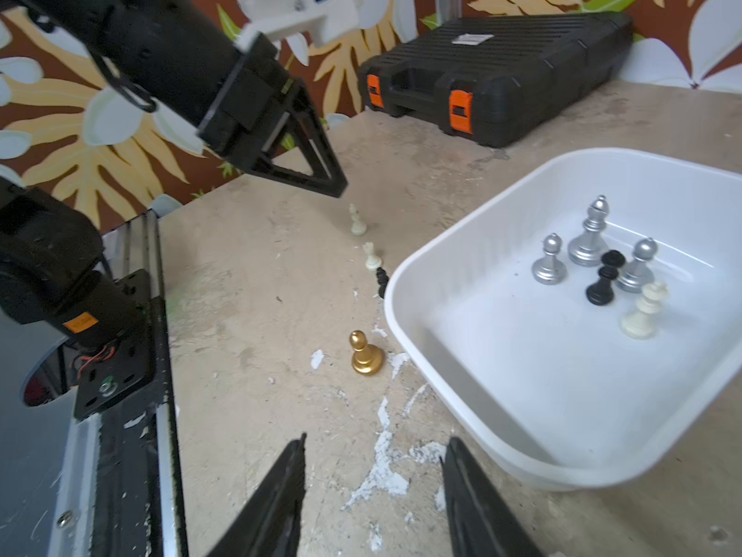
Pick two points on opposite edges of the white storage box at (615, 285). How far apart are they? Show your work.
Actual size ≈ 18.4 cm
Endpoints: (527, 175), (711, 403)
Size in the image = √((711 - 527)² + (403 - 175)²) = 293 px
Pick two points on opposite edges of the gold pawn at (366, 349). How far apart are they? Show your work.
Actual size ≈ 3.4 cm
Endpoints: (365, 334), (370, 375)
Size in the image = √((370 - 365)² + (375 - 334)²) = 41 px
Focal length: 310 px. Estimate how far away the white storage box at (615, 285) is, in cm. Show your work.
Depth = focal length · actual size / size in the image = 310 · 18.4 / 293 = 19.5 cm
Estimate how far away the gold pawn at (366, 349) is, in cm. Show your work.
Depth = focal length · actual size / size in the image = 310 · 3.4 / 41 = 25.7 cm
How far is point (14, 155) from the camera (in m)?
0.460
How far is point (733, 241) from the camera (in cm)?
21.9
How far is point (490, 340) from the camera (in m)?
0.245
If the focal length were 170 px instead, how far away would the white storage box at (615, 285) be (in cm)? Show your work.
Depth = focal length · actual size / size in the image = 170 · 18.4 / 293 = 10.7 cm
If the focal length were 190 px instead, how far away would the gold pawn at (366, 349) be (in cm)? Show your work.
Depth = focal length · actual size / size in the image = 190 · 3.4 / 41 = 15.8 cm
